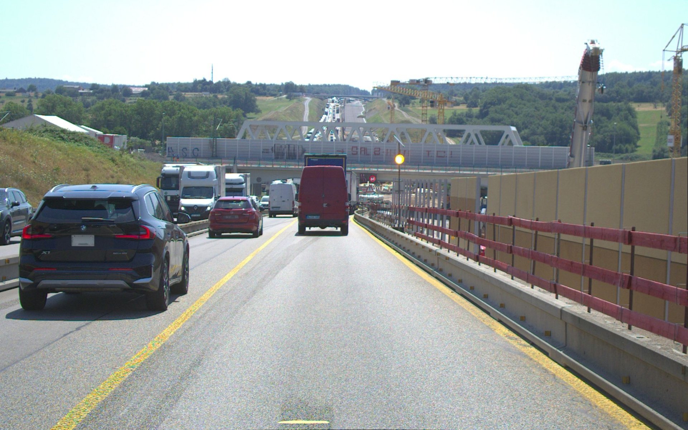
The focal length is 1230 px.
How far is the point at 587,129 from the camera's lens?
6856 centimetres

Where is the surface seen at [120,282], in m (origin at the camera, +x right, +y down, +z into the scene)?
(-2.58, 0.84, 14.30)

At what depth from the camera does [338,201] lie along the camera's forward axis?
46130mm

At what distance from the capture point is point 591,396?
31.0ft

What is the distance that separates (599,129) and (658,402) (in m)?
61.5

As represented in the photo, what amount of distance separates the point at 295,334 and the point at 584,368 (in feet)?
13.0

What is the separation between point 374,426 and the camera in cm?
812

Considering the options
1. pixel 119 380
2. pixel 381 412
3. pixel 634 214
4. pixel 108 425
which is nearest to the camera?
pixel 108 425

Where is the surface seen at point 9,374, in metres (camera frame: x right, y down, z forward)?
(-2.77, 1.35, 10.24)

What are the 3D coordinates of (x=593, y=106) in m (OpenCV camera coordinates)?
(13.92, -5.72, 67.83)

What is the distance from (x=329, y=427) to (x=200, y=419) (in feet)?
2.92

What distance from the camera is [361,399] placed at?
30.2 ft

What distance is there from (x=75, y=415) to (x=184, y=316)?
661cm

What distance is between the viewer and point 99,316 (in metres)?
14.9

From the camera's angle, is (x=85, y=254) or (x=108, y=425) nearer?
(x=108, y=425)

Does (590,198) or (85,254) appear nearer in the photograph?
(85,254)

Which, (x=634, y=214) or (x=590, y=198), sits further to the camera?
(x=590, y=198)

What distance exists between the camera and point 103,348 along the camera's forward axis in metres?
11.9

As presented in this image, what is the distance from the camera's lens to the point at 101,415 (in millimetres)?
8381

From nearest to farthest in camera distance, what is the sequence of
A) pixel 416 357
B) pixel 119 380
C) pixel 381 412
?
pixel 381 412 < pixel 119 380 < pixel 416 357

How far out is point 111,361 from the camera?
11.0m

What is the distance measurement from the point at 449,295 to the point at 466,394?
31.5 ft

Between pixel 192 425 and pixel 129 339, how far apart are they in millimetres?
4727
